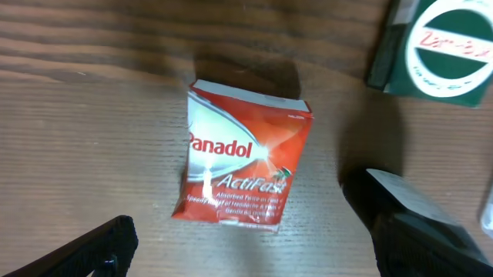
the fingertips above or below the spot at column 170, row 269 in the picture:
above
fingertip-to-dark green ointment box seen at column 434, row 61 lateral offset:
right 0.10 metres
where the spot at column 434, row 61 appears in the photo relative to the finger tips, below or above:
above
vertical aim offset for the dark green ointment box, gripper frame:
up 0.05 metres
